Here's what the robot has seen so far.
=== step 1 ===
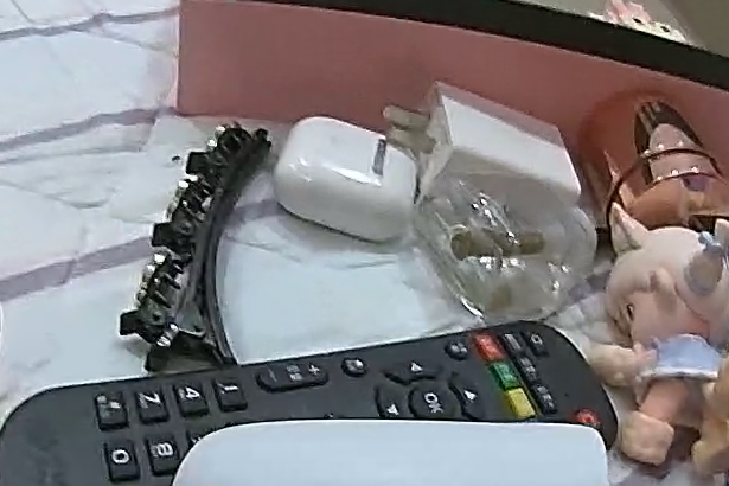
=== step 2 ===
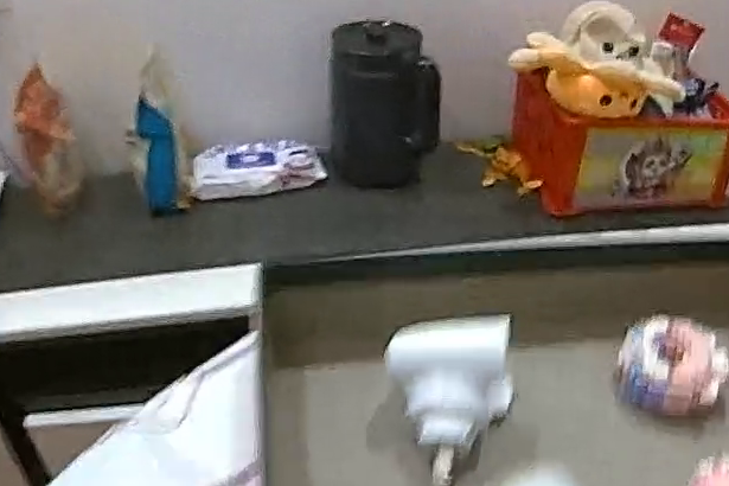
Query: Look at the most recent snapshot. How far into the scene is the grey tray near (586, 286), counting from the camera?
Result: Roughly 37.6 centimeters.
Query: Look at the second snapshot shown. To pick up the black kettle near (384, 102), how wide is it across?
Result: Roughly 15.7 centimeters.
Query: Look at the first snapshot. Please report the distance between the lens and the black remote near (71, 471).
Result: Roughly 13.9 centimeters.
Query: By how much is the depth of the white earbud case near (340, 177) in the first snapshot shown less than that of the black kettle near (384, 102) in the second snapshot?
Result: 76.3 centimeters.
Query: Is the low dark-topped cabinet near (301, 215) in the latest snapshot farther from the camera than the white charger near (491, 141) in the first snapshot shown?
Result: Yes.
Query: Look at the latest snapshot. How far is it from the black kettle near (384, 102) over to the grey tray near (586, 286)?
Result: Roughly 66.4 centimeters.
